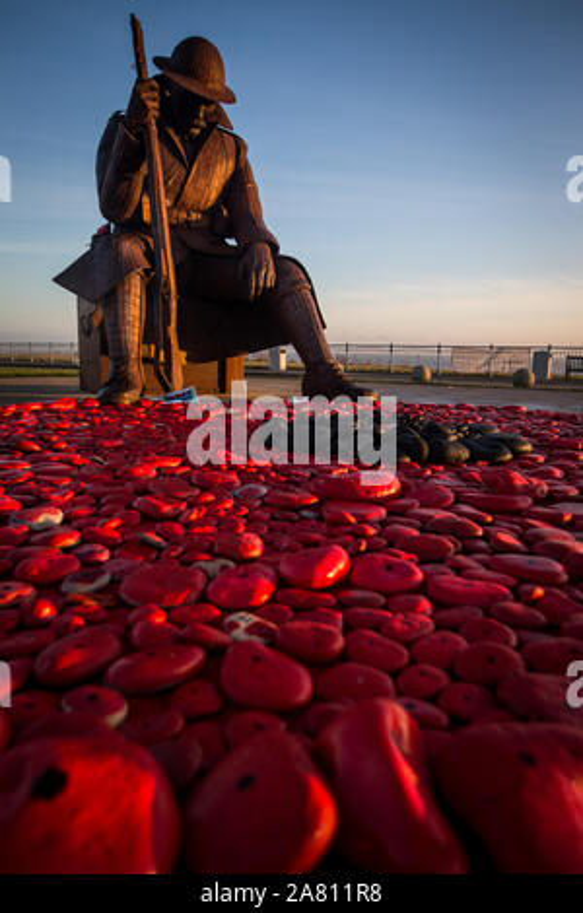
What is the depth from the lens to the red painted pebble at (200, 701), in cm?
72.9
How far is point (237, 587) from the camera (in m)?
1.02
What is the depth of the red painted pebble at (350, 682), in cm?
75.3
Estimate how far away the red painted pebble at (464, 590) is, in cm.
102.0
